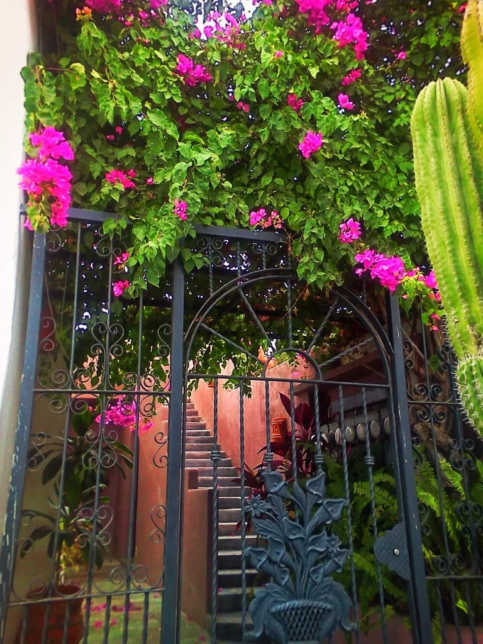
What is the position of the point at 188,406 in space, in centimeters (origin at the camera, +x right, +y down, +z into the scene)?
(-106, 169, 989)

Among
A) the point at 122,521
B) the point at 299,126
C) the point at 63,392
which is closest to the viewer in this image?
the point at 63,392

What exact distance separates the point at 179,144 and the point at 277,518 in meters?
2.14

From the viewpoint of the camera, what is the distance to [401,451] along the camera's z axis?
2998 mm

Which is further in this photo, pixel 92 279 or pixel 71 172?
pixel 92 279

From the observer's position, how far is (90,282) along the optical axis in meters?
3.48

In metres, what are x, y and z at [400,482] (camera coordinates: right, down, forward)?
(0.95, 0.96, 2.96)

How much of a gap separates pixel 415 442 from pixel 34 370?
2767 millimetres

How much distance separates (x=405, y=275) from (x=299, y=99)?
126cm

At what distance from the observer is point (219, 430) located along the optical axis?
8.36 meters

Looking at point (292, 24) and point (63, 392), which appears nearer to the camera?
point (63, 392)

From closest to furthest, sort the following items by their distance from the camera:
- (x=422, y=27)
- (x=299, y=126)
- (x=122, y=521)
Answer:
(x=299, y=126)
(x=422, y=27)
(x=122, y=521)

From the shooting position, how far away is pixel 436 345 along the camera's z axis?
3826 mm

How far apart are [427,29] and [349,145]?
1174 mm

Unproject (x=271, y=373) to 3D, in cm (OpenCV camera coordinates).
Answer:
(44, 75, 723)

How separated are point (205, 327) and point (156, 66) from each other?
1541 mm

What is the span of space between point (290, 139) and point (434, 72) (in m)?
1.36

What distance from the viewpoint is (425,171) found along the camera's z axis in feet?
8.79

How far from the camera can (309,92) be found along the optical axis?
2980mm

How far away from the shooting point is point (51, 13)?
3.03 m

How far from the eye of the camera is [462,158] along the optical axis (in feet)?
8.52

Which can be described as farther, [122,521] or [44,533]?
[122,521]

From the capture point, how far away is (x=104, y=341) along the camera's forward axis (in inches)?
150
